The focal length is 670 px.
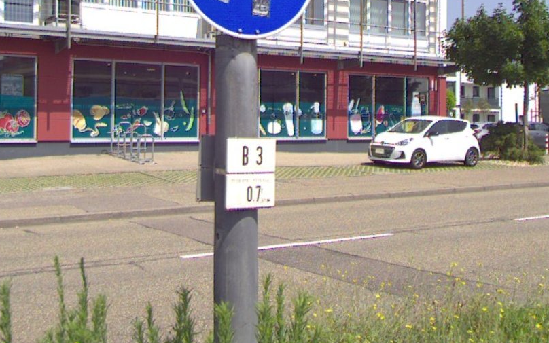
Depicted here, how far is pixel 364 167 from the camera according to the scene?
1845 centimetres

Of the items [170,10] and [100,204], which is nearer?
[100,204]

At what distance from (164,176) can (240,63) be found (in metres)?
8.68

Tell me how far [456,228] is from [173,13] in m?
14.3

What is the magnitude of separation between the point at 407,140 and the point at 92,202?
37.1ft

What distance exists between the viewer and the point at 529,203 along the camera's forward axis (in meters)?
12.3

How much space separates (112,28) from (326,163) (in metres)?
7.16

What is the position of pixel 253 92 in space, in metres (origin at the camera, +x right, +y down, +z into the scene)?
(-0.77, -2.66, 23.22)

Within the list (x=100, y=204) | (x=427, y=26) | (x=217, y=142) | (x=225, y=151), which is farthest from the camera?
(x=427, y=26)

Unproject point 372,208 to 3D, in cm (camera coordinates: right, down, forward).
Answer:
(161, 56, 1149)

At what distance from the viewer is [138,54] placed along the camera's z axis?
20.5m

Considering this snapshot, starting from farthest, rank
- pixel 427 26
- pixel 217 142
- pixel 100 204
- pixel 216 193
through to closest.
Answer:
1. pixel 427 26
2. pixel 217 142
3. pixel 216 193
4. pixel 100 204

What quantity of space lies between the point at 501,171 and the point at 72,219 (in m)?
11.7

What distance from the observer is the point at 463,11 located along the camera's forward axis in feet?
77.2

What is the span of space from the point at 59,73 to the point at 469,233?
548 inches

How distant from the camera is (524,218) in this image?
10.4m

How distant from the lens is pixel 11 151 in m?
18.5

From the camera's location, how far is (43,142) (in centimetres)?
1904

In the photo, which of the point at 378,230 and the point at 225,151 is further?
the point at 225,151

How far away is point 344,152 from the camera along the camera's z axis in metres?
22.6

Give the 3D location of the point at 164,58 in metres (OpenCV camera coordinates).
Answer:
(-3.56, -3.50, 21.08)

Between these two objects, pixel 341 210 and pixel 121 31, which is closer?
pixel 341 210

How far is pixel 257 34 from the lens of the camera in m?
2.51
